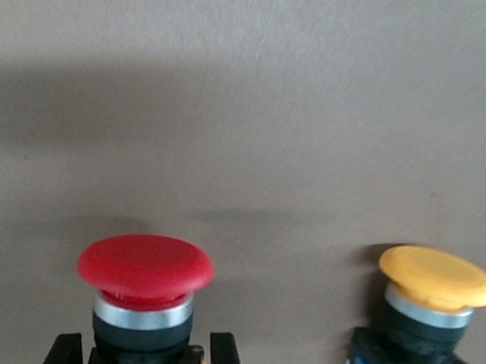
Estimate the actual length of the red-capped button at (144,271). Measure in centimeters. 3.8 cm
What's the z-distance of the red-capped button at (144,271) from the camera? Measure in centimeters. 13.7 cm
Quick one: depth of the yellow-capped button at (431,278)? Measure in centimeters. 17.2 cm
